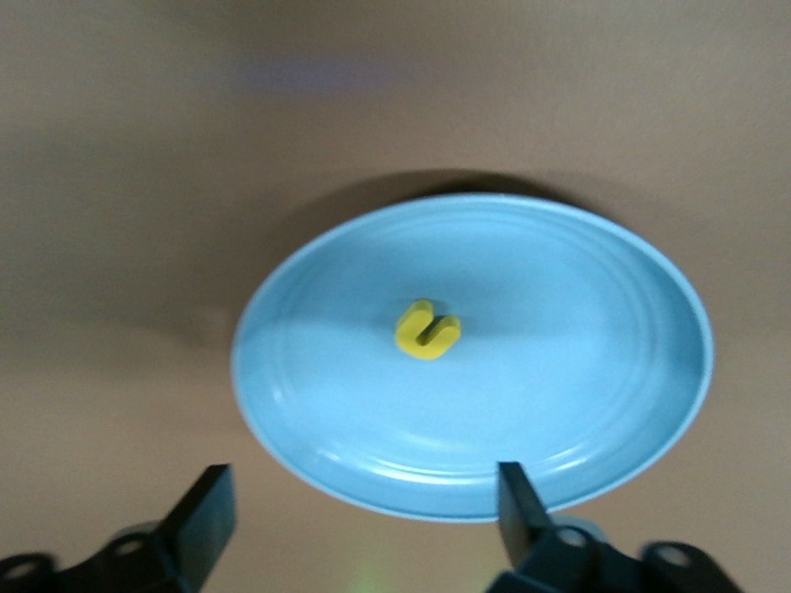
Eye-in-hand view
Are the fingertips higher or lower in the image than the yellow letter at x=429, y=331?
lower
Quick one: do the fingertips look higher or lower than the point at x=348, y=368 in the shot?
lower
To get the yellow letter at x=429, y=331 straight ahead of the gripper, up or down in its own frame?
up
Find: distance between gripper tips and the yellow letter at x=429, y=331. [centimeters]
6.7 centimetres
